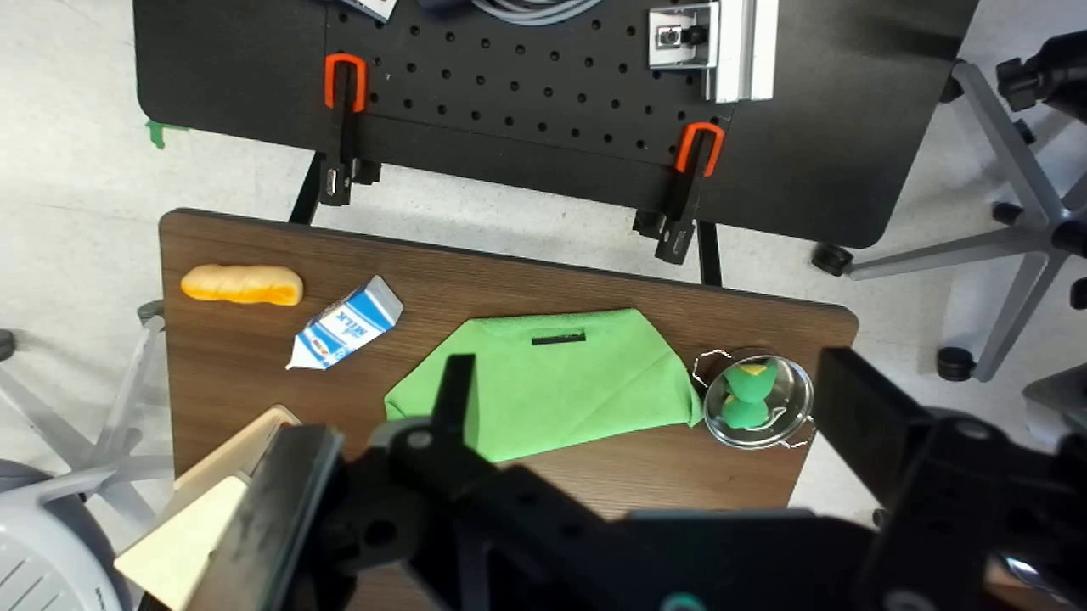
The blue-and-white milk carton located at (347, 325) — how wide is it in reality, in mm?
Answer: about 42mm
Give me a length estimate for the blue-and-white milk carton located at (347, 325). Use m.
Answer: about 0.115m
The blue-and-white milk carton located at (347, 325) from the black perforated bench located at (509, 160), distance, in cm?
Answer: about 19.2cm
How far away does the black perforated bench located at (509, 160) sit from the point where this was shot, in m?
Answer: about 0.497m
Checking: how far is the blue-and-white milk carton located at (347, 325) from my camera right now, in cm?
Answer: about 52.2cm
